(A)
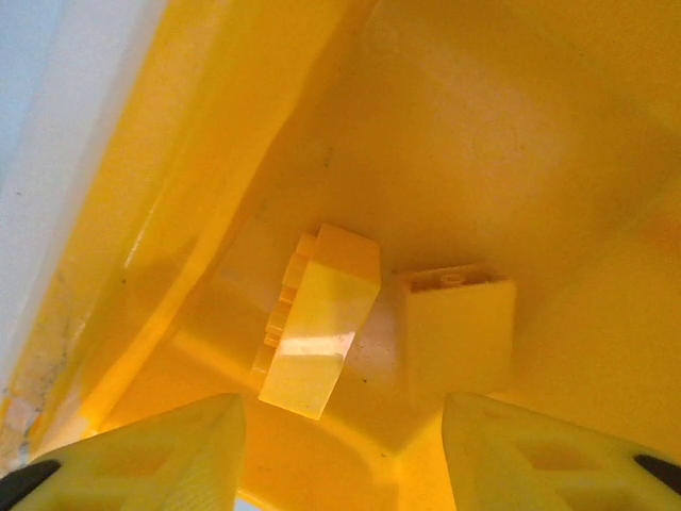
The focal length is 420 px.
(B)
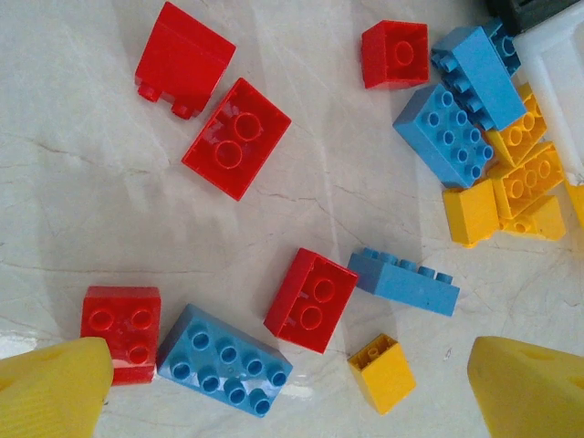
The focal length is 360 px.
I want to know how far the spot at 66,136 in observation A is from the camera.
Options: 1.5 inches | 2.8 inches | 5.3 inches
5.3 inches
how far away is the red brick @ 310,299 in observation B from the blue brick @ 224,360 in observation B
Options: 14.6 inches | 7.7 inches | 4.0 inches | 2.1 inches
2.1 inches
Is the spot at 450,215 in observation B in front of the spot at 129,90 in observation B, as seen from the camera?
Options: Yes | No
No
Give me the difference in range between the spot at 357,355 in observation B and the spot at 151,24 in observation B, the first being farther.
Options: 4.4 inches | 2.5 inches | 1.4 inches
2.5 inches
